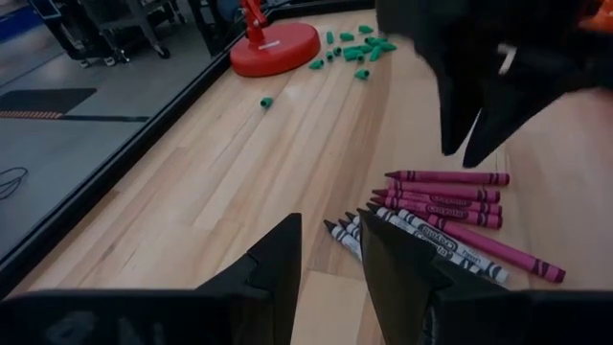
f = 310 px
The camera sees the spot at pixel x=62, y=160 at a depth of 2.136 metres.
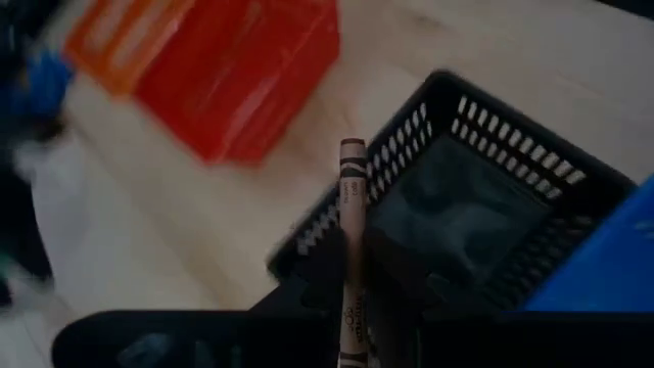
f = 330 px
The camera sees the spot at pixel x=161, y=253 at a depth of 0.286 metres.
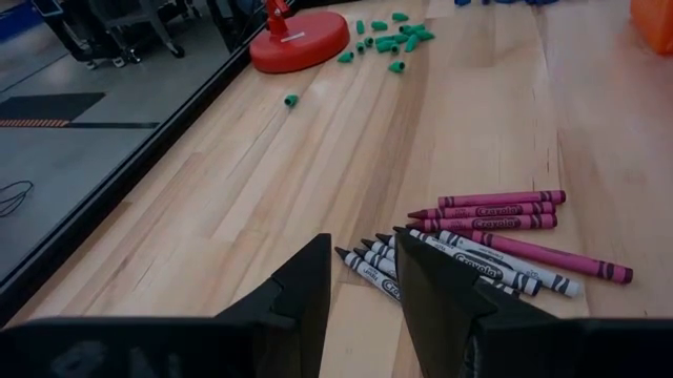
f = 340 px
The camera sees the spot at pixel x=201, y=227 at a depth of 0.285 metres.
